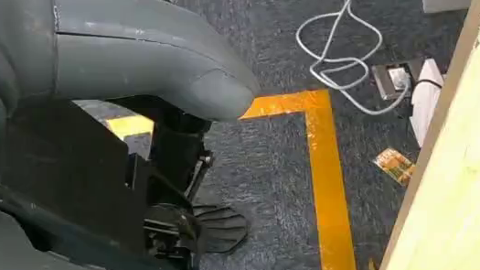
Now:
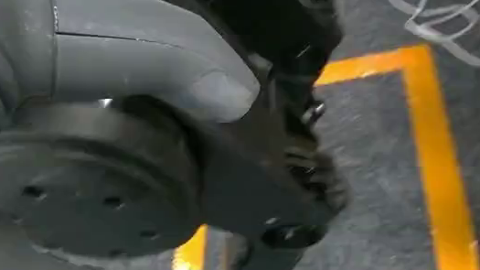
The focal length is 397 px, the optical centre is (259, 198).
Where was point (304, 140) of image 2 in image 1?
[172, 207]
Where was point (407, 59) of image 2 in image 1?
[309, 103]
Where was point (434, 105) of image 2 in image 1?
[330, 148]
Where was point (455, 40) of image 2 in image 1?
[349, 90]
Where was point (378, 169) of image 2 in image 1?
[276, 206]
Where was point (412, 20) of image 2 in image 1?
[316, 66]
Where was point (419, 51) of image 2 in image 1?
[320, 96]
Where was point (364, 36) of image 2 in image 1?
[273, 75]
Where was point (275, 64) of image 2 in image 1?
[161, 122]
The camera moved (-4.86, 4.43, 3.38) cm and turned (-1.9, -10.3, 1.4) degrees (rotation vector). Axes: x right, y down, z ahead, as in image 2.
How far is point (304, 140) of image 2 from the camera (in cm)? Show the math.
Match in image 1: (172, 207)
Lens distortion: small
With the camera's turn undone = (172, 207) rotated by (1.9, 10.3, -1.4) degrees = (245, 195)
Disparity in x = 245 - 304 = -59 px
Pixels from centre = 245 - 259 = -14 px
Depth = (focal length * move right - pixels from centre * move ahead) / disparity = (397 * (-4.86) - (-14) * 3.38) / (-59) = (-1929.42 - (-47.32)) / (-59) = -1882.1 / (-59) = 31.9 cm
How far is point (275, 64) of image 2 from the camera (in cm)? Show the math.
Match in image 1: (161, 122)
Lens distortion: small
With the camera's turn undone = (161, 122) rotated by (1.9, 10.3, -1.4) degrees = (232, 112)
Disparity in y = 112 - 64 = 48 px
Pixels from centre = 112 - 198 = -86 px
Depth = (focal length * move down - pixels from centre * move ahead) / disparity = (397 * 4.43 - (-86) * 3.38) / 48 = (1758.71 - (-290.68)) / 48 = 2049.39 / 48 = 42.7 cm
